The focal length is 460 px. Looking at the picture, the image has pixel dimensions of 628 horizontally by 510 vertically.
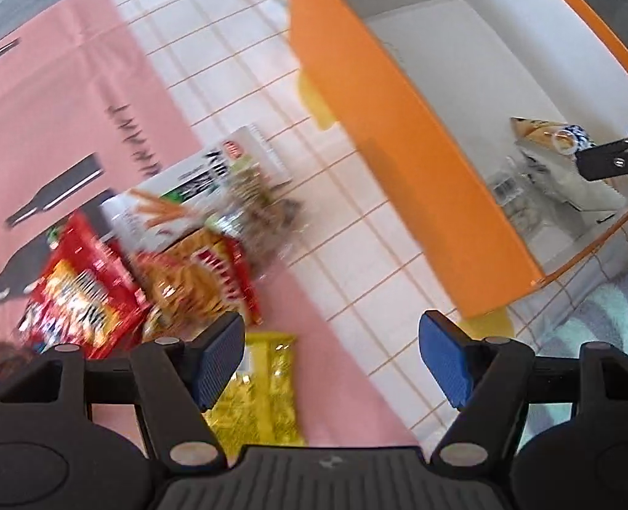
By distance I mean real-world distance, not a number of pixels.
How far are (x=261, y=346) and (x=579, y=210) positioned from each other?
26.6 cm

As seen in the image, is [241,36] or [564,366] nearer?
[564,366]

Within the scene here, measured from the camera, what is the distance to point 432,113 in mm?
240

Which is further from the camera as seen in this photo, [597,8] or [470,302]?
[597,8]

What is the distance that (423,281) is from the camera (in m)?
0.332

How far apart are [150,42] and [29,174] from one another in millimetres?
168

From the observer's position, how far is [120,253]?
0.284 m

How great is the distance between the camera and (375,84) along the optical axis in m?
0.280

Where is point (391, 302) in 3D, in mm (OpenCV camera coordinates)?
(55, 35, 326)

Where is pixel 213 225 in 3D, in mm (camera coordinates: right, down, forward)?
(-67, -19, 302)

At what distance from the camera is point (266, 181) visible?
0.311 meters

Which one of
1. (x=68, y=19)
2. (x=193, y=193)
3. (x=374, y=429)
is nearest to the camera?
(x=374, y=429)

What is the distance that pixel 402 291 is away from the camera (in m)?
0.329

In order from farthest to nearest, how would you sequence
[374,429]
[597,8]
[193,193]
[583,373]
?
[597,8] → [193,193] → [374,429] → [583,373]

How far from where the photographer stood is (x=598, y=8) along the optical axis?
1.032m

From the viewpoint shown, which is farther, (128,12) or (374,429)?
(128,12)

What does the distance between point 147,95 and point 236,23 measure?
0.372ft

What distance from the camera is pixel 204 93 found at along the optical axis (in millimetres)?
370

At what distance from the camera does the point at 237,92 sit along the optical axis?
14.63 inches

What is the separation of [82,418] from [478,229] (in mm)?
231

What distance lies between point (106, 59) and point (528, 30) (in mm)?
410

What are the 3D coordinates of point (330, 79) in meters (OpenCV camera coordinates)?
(0.012, -0.138, 0.341)

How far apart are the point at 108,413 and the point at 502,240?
0.281 m
